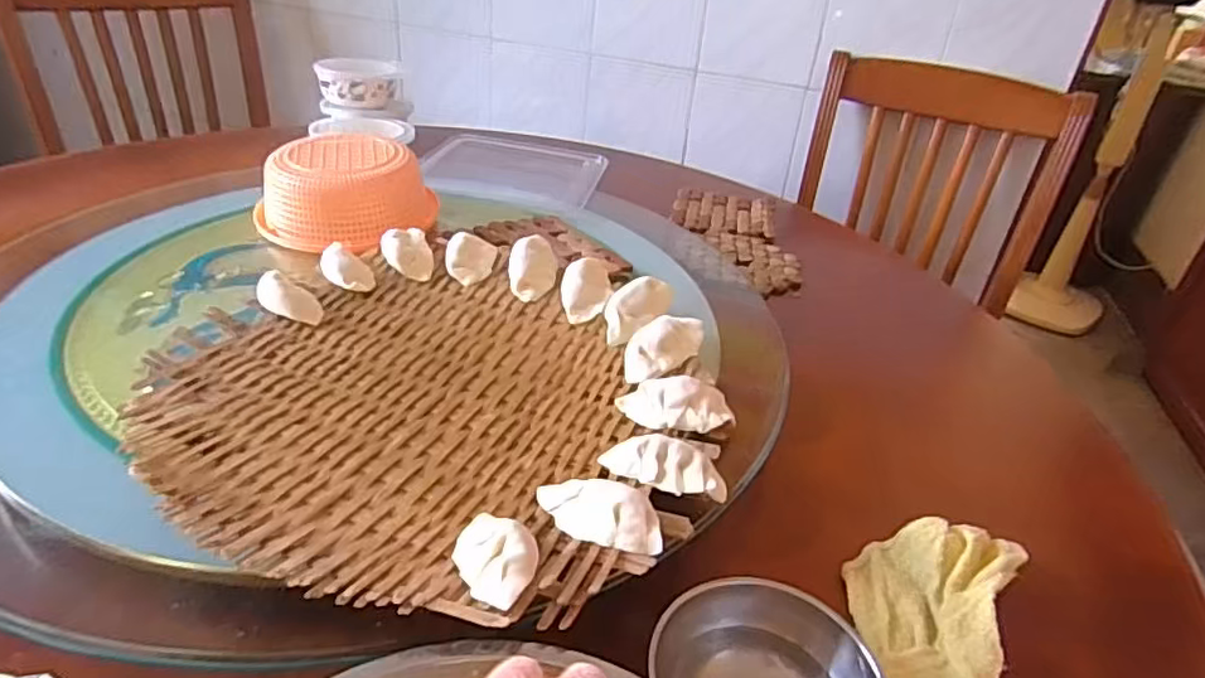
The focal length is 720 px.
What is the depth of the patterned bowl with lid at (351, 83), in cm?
102.3
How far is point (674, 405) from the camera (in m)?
0.473
